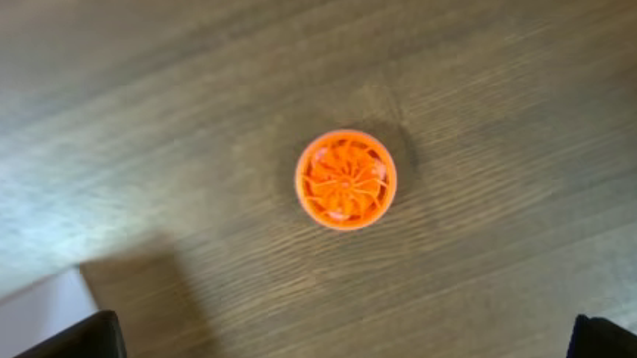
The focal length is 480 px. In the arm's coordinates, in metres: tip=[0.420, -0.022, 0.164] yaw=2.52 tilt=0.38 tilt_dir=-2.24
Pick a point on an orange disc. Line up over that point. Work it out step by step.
Orange disc: at (344, 179)
Going straight down, the gripper lands at: (353, 212)
Error right in the image ≈ -0.005 m
Error up in the image ≈ 0.017 m
Image right, in the arm's axes = (cos(yaw), sin(yaw)) = (cos(2.52), sin(2.52)) = (-0.813, 0.582)
Image up, in the arm's axes = (-sin(yaw), cos(yaw)) = (-0.582, -0.813)
Move = error right · image right + error up · image up = -0.005 · (-0.813, 0.582) + 0.017 · (-0.582, -0.813) = (-0.006, -0.017) m
Target = tip + move = (0.420, -0.022) + (-0.006, -0.017) = (0.414, -0.039) m
Distance to move = √((-0.006)² + (-0.017)²) = 0.018 m
Lined up to begin with (within 0.02 m)? 0.018 < 0.02, so yes
